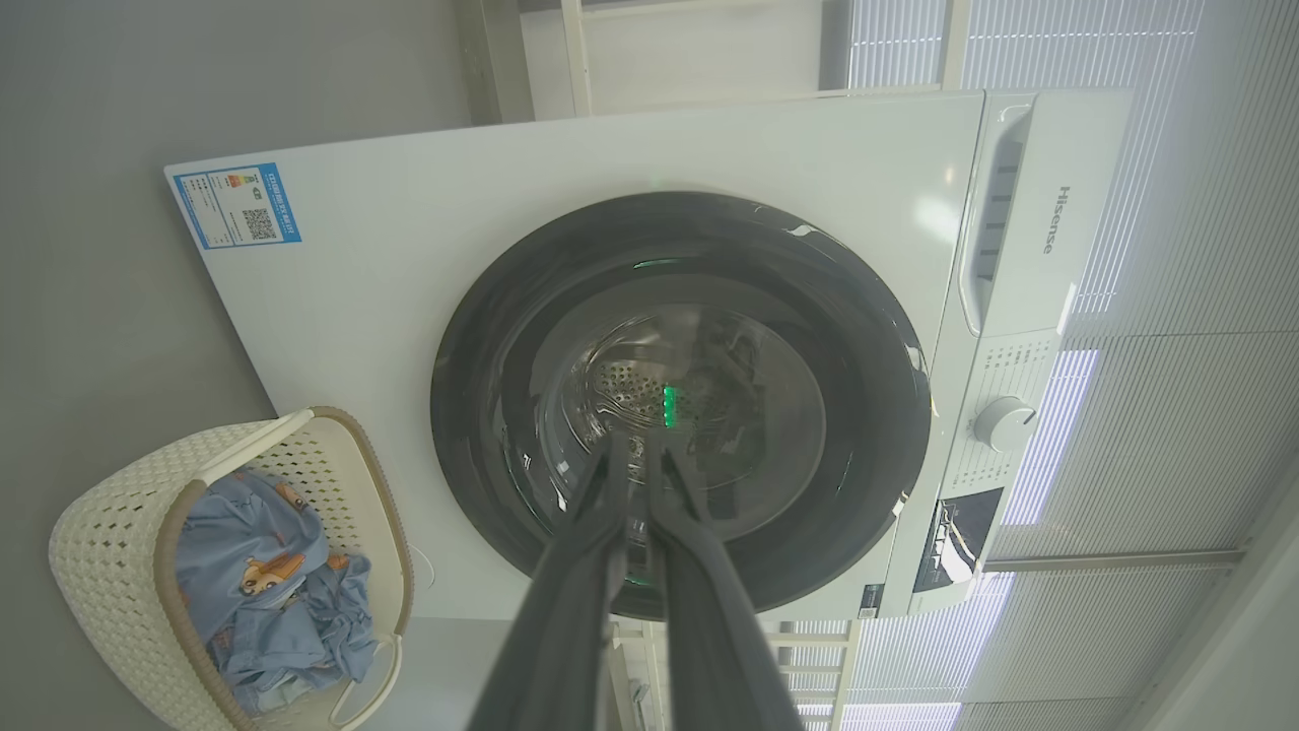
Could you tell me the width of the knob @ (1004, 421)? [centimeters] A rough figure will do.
5 centimeters
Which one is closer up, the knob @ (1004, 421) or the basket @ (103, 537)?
The basket
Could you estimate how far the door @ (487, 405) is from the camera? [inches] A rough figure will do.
18 inches
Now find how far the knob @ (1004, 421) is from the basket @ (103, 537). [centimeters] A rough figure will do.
71 centimeters
